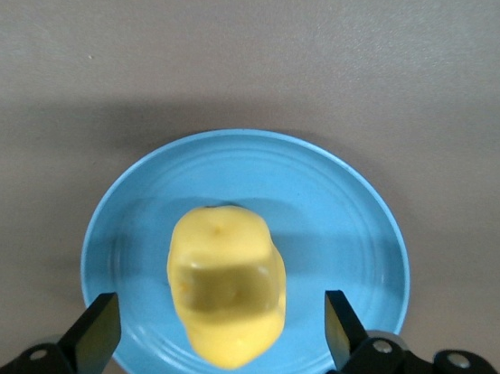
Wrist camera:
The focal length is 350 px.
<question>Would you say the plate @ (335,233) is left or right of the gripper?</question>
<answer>right</answer>
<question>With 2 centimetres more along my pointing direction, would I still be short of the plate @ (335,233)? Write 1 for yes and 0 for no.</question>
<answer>1</answer>
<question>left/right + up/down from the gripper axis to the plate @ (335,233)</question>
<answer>6.5 centimetres to the right and 2.1 centimetres up</answer>
